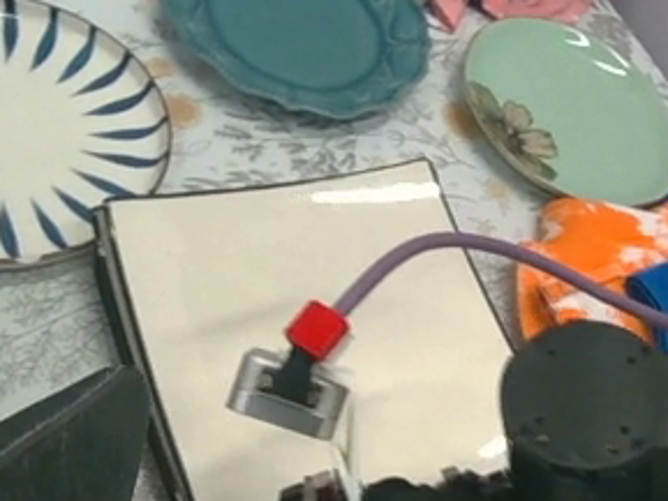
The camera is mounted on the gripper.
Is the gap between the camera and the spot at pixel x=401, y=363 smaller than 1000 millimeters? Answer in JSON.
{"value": true}
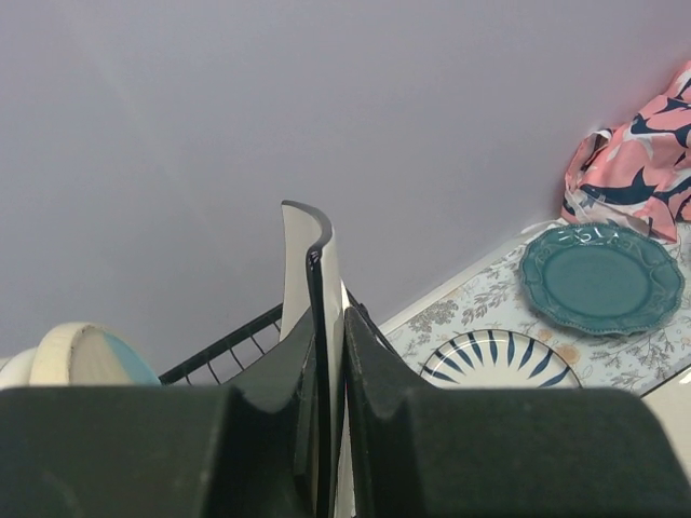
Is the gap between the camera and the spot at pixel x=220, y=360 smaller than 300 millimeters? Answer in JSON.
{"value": false}
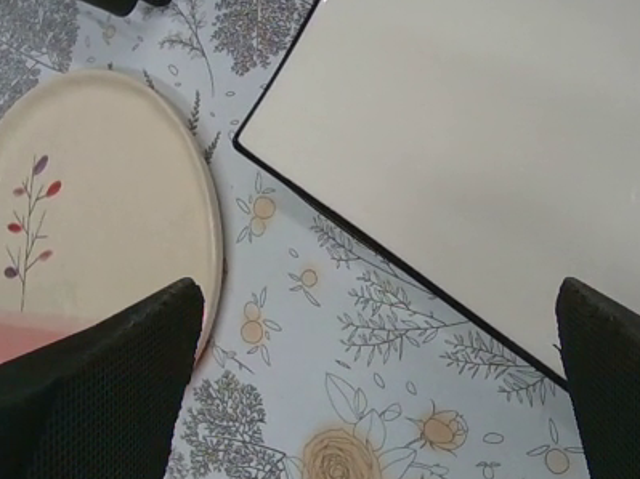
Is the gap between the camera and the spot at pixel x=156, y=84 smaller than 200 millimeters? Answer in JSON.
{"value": false}
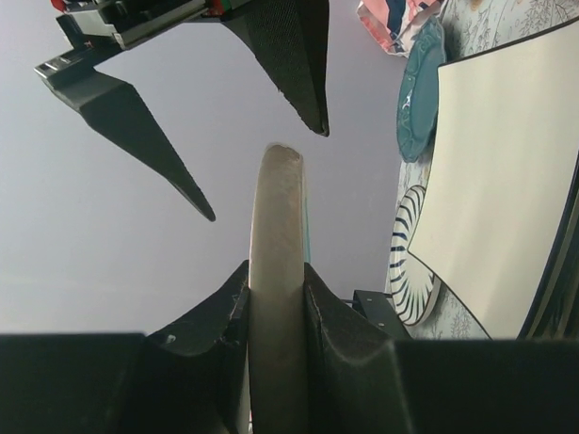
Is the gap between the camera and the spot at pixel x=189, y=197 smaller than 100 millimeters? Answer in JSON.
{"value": false}
